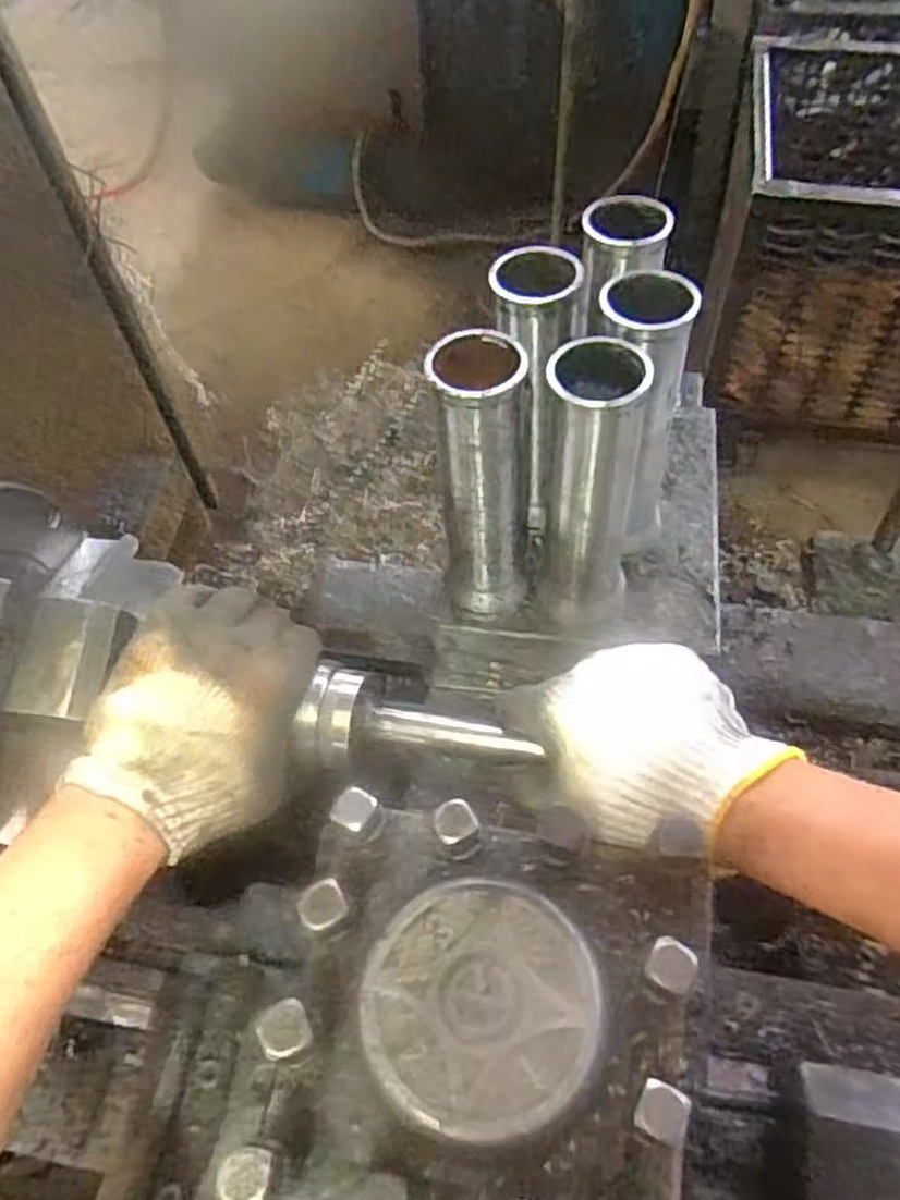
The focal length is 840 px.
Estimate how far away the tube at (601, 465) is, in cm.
48.9
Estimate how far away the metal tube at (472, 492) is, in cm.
49.7
